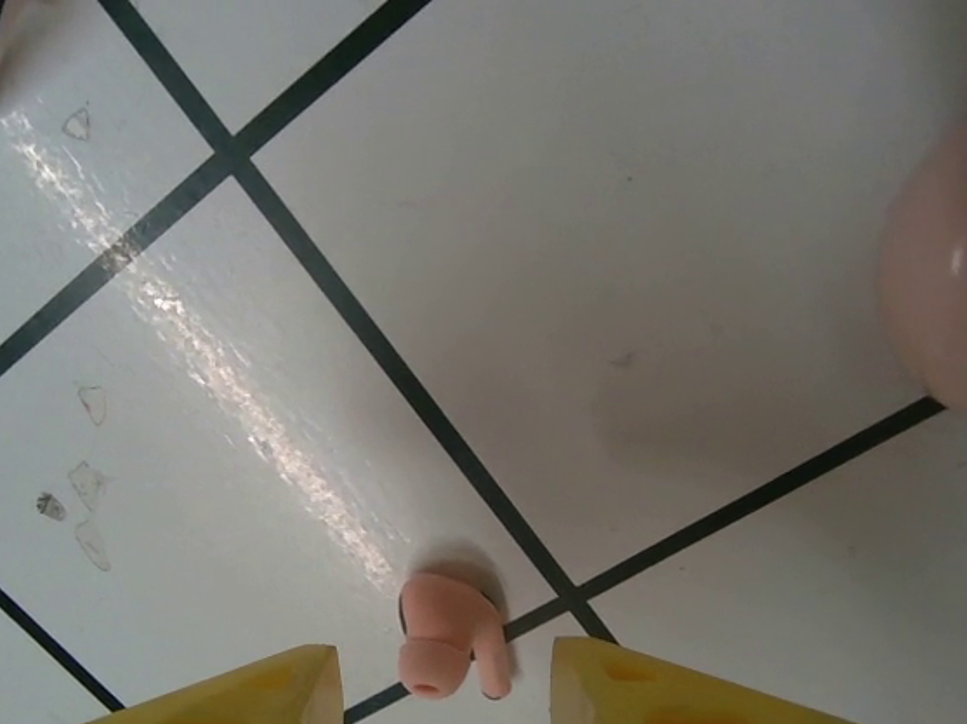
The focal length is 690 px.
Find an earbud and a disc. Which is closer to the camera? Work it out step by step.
Earbud: pixel (443, 634), depth ≈ 12.5 cm
Disc: pixel (941, 261), depth ≈ 9.1 cm
Depths: 9.1 < 12.5
Closer to the camera: disc
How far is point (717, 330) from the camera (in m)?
0.11
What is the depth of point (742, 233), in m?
0.11
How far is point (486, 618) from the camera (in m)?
0.13
